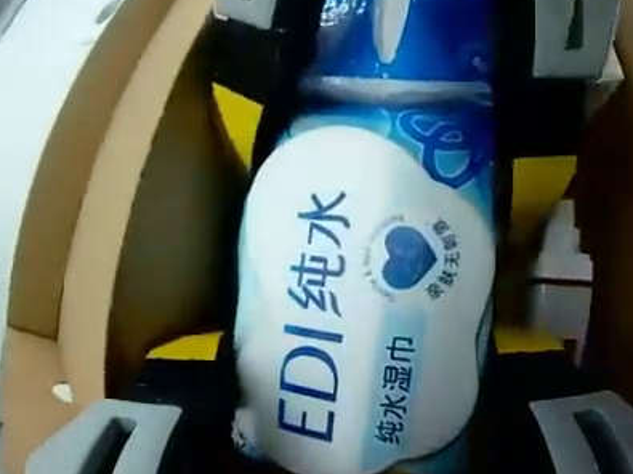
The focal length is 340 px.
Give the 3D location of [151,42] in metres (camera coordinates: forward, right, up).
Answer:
(0.209, -0.133, 0.143)

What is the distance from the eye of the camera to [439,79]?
0.343ft

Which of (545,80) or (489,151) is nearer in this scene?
(545,80)

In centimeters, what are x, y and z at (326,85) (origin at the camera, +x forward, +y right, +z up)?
(11.6, 0.3, 5.5)

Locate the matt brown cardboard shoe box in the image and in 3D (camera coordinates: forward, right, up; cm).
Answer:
(125,162), at (18.3, -11.9, 4.1)

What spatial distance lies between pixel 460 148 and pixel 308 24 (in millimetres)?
59

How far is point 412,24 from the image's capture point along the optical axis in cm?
10.5

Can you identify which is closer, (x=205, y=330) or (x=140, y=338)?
(x=140, y=338)

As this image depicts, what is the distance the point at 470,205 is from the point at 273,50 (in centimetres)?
7.1

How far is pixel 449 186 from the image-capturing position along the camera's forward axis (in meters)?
0.091

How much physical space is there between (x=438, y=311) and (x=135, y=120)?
207mm

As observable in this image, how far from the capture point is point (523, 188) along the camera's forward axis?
82mm

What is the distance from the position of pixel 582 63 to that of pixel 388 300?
79mm

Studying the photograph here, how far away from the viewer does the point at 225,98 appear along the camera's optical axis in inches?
3.86

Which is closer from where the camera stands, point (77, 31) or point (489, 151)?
point (489, 151)

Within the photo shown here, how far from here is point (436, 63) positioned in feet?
0.344

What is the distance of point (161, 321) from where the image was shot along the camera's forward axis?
3.60 inches

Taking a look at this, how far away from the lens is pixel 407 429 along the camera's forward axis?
0.267 ft
